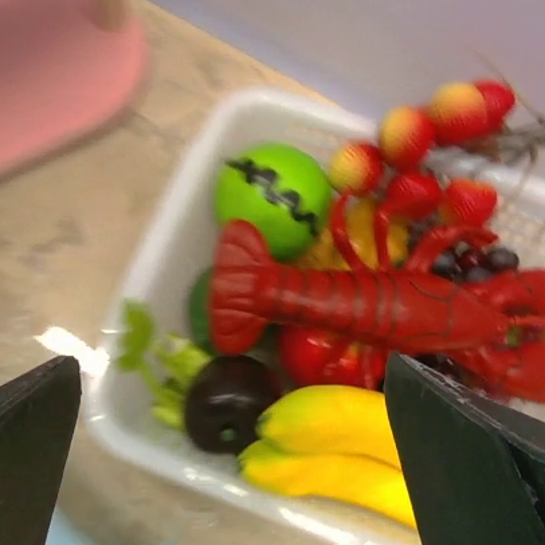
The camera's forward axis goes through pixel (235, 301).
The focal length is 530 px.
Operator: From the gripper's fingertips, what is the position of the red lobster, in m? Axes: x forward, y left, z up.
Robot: [0.152, -0.072, 0.018]
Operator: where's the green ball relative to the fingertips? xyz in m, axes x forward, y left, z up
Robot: [0.178, -0.024, 0.081]
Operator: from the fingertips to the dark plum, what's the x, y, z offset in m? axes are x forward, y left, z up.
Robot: [0.149, 0.004, -0.038]
